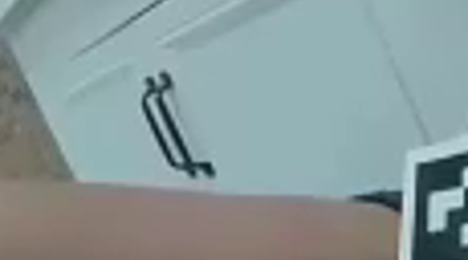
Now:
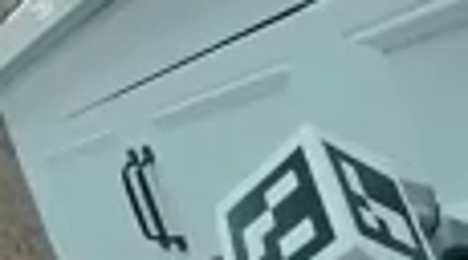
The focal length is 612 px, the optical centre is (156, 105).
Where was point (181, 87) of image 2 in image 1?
[194, 4]
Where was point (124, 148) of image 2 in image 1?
[141, 76]
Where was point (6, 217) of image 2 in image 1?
[36, 168]
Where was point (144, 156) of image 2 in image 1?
[163, 82]
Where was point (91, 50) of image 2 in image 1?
out of view
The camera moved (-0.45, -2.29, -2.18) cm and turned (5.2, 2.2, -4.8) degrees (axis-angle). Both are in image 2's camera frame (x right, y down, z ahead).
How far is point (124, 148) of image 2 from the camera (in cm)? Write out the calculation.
In image 1: (141, 76)
Lens distortion: small
Without the rotation = (141, 76) rotated by (-5.2, -2.2, 4.8) degrees = (118, 129)
Parallax in y = 129 - 148 = -19 px
Pixels from centre = 129 - 105 = 24 px
Depth = (focal length × move down - pixels from centre × move ahead) / parallax = (612 × (-2.29) - 24 × (-2.18)) / (-19) = (-1401.48 - (-52.32)) / (-19) = -1349.16 / (-19) = 71.0 cm
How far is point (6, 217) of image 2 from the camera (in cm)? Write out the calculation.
In image 1: (36, 168)
Lens distortion: small
Without the rotation = (36, 168) rotated by (-5.2, -2.2, 4.8) degrees = (2, 214)
Parallax in x = 2 - 6 = -4 px, too small to triangulate
Depth by eye ≈ 250.4 cm
